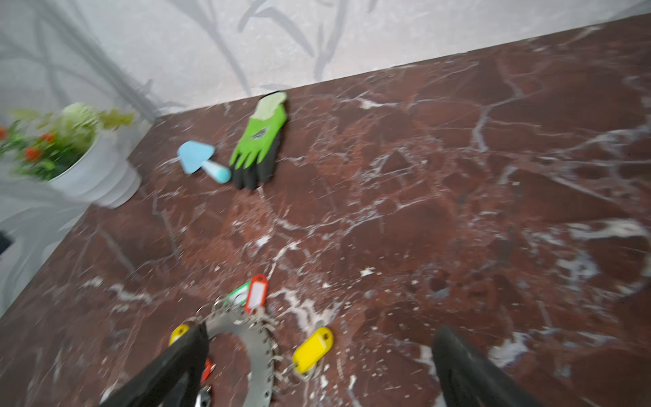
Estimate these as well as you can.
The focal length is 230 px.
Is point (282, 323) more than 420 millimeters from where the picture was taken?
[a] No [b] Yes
a
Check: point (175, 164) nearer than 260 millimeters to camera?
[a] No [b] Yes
a
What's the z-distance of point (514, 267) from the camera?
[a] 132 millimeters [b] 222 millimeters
b
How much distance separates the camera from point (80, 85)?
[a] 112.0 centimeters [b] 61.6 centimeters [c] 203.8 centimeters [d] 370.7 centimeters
b
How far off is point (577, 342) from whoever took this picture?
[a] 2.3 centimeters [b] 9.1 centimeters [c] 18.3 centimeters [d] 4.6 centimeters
c
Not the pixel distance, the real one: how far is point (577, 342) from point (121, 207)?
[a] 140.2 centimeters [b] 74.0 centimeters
b
